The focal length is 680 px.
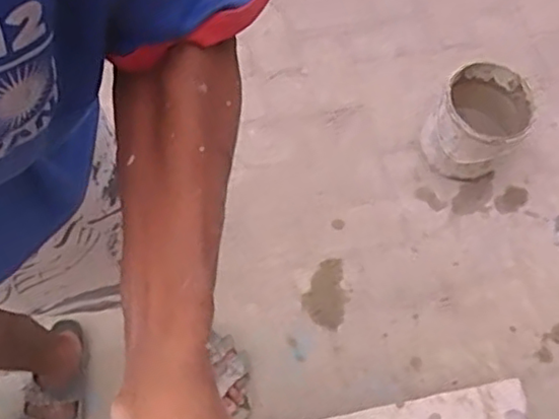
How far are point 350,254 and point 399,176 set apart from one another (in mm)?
203

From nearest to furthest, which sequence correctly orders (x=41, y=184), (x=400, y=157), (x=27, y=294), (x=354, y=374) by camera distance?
1. (x=41, y=184)
2. (x=27, y=294)
3. (x=354, y=374)
4. (x=400, y=157)

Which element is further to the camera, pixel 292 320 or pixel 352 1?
pixel 352 1

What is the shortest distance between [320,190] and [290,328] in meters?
0.285

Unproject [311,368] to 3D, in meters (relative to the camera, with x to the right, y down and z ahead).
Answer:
(0.058, 0.288, 1.225)

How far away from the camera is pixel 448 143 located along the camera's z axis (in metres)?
1.302

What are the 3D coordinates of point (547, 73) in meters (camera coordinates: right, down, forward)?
(0.603, -0.307, 1.543)

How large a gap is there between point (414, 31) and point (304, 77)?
261 millimetres

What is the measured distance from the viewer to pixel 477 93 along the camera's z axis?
1.323 m

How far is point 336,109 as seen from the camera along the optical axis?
141.5cm

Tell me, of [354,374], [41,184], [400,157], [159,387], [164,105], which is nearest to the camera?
[159,387]

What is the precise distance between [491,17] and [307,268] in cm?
72.7

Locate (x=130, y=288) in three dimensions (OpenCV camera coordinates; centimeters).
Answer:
(-8.2, 4.3, 36.8)

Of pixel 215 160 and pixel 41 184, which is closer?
pixel 215 160

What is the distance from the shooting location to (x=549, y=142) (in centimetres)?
143.6

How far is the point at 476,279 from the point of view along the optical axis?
51.15 inches

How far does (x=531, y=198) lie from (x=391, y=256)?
0.314 m

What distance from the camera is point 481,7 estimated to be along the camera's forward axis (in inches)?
60.97

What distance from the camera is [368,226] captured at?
1.339m

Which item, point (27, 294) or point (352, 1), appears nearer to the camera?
point (27, 294)

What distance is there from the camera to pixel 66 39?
318 millimetres

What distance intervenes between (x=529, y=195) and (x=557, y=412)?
42.2cm

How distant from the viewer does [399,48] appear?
1.446 meters
